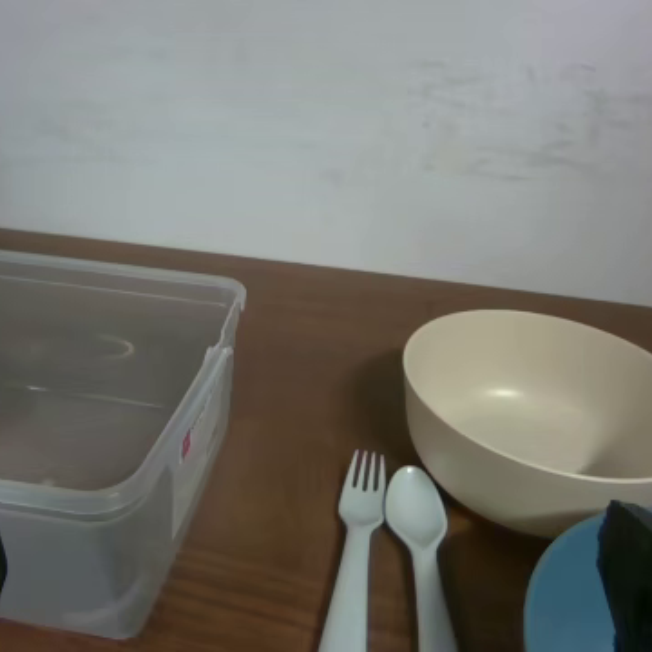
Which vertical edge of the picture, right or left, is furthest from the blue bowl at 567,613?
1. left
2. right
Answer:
1
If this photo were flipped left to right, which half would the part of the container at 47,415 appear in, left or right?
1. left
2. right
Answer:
2
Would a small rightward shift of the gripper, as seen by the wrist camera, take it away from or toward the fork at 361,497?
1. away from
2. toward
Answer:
2
